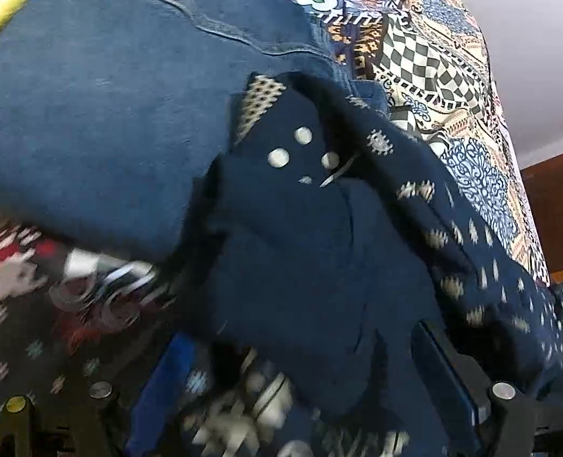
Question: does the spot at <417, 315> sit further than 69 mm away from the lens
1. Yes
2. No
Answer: 1

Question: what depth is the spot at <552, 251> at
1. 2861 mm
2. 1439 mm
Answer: 2

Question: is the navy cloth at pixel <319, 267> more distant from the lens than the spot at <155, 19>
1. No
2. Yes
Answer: 1

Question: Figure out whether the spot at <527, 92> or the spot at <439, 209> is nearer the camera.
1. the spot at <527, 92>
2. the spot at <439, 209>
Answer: 2

